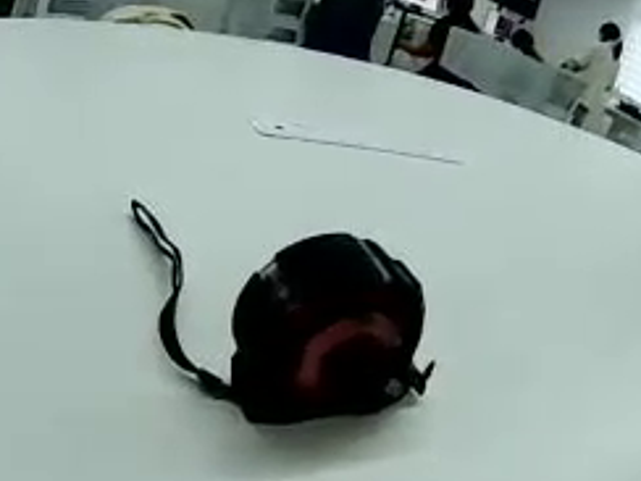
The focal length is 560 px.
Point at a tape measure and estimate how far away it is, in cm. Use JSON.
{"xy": [327, 327], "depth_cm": 22.6}
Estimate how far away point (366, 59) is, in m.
3.024
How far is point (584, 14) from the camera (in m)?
5.650
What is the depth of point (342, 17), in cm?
281.4
